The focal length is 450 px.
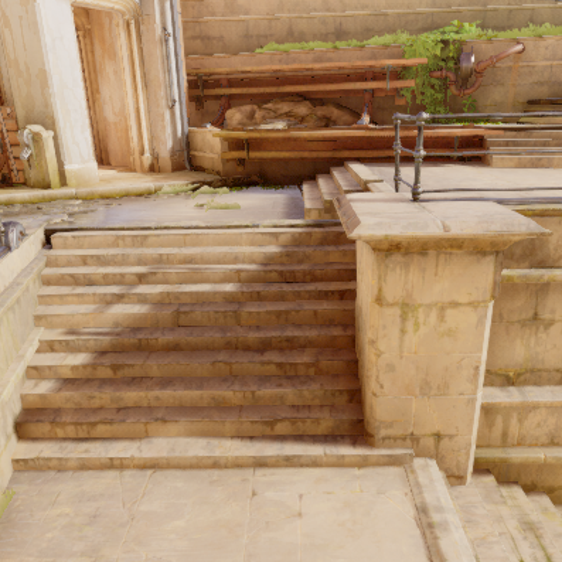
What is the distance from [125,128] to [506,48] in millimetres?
9794

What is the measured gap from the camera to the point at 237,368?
5.37 m

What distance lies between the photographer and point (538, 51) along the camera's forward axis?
401 inches

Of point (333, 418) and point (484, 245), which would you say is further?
point (333, 418)

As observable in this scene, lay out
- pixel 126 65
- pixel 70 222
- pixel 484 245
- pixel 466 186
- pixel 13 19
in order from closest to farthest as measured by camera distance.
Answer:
pixel 484 245 < pixel 466 186 < pixel 70 222 < pixel 13 19 < pixel 126 65

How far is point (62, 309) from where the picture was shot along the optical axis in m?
5.98

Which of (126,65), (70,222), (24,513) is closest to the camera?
(24,513)

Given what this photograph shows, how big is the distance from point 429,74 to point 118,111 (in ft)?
26.7

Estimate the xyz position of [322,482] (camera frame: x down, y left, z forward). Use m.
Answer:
(1.98, -0.41, 4.59)

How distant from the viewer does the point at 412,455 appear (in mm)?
4688

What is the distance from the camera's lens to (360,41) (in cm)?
1233

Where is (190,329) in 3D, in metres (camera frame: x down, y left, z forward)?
(0.59, 1.13, 5.79)

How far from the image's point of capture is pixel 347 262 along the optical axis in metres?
6.39

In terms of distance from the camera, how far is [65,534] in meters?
4.16

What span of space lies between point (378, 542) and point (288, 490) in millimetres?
964

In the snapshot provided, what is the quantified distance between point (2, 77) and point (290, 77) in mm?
6714

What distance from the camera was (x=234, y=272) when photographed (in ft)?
20.4

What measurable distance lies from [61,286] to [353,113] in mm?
8584

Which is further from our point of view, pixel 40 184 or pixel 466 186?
pixel 40 184

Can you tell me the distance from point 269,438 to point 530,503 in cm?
303

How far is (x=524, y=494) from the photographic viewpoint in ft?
17.2

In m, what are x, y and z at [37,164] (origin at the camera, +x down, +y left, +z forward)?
(-2.35, 4.87, 9.13)

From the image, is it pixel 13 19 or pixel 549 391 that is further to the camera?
pixel 13 19
